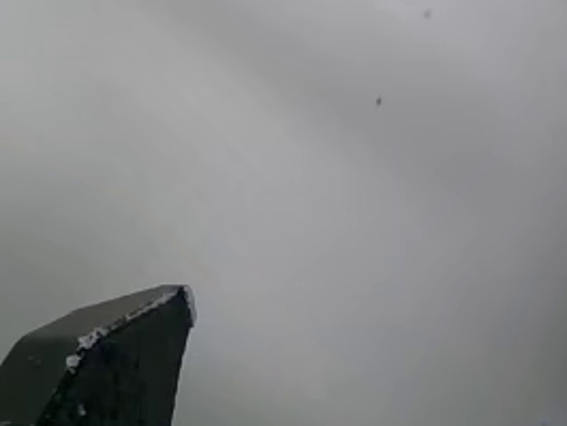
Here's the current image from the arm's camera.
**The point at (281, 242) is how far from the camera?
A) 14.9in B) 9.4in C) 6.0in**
C

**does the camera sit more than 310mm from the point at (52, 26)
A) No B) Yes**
A

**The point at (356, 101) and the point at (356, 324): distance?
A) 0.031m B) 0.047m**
B

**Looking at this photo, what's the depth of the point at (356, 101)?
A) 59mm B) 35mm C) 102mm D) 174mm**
D

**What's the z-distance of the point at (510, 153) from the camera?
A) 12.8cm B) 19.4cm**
B

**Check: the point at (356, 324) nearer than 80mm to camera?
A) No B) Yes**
A

